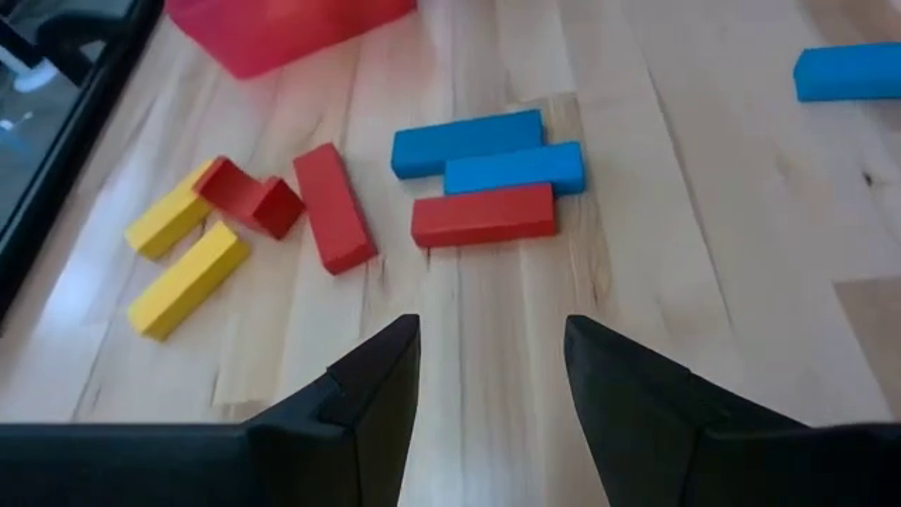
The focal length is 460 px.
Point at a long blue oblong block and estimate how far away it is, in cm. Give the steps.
Location: (549, 164)
Edges: (443, 184), (583, 166)
Apparent size = √((583 − 443)² + (184 − 166)²) = 141 px
Actual size ≈ 7.5 cm
Distance from the camera = focal length × actual size ÷ apparent size = 460 × 7.5 ÷ 141 = 24.5 cm
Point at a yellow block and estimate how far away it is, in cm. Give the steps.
Location: (202, 269)
Edges: (138, 330), (236, 236)
Apparent size = √((236 − 138)² + (330 − 236)²) = 136 px
Actual size ≈ 7.5 cm
Distance from the camera = focal length × actual size ÷ apparent size = 460 × 7.5 ÷ 136 = 25.4 cm
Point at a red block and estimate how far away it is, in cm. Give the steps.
Location: (508, 213)
Edges: (411, 225), (553, 208)
Apparent size = √((553 − 411)² + (225 − 208)²) = 143 px
Actual size ≈ 7.5 cm
Distance from the camera = focal length × actual size ÷ apparent size = 460 × 7.5 ÷ 143 = 24.1 cm
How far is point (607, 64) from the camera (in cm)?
28.8
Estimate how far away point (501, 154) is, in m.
0.255
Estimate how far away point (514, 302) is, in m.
0.226
